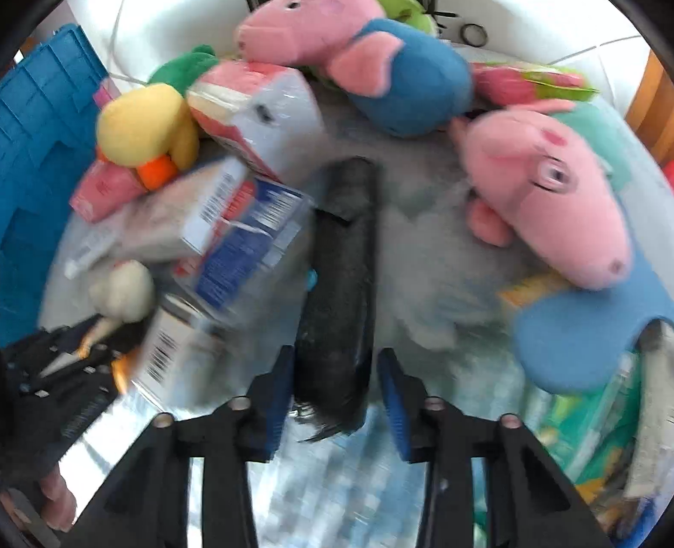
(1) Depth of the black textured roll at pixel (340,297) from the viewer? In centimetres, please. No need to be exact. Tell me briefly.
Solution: Close to 11 centimetres.
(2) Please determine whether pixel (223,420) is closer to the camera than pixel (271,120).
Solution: Yes.
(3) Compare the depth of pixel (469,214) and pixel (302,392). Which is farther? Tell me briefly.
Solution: The farther one is pixel (469,214).
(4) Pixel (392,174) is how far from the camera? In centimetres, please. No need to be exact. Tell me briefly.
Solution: Roughly 18 centimetres.
